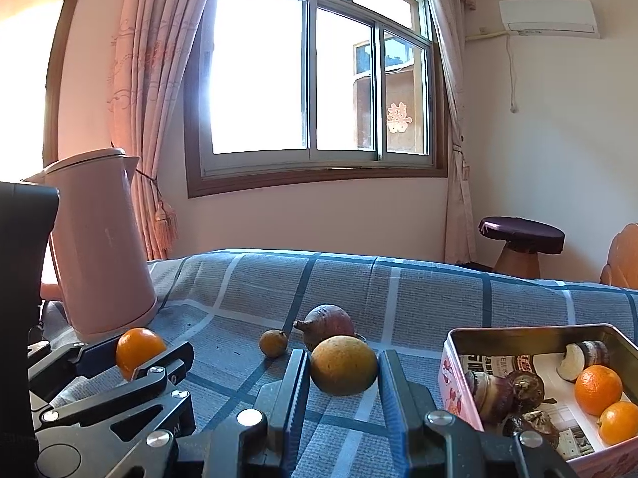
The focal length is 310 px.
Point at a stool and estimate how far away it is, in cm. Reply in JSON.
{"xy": [527, 239], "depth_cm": 160.0}
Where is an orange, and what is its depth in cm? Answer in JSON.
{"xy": [139, 345], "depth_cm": 14.5}
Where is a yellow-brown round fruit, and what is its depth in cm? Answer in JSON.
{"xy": [344, 367], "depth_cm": 11.1}
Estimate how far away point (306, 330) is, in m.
0.273
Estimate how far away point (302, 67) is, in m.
1.229
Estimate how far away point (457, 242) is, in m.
2.262
